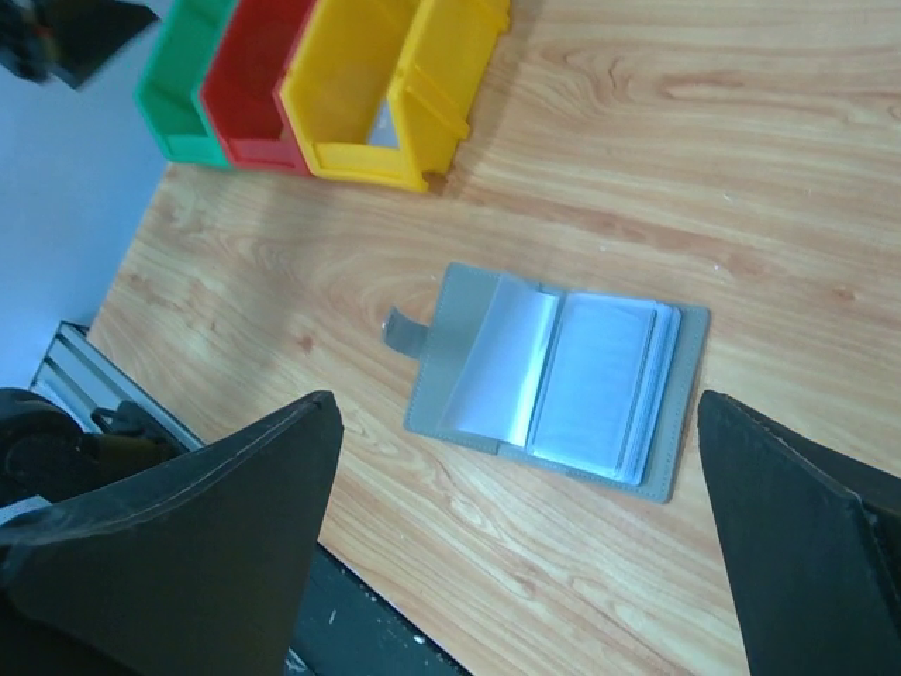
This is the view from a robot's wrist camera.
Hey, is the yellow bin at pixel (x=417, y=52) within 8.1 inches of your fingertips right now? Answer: No
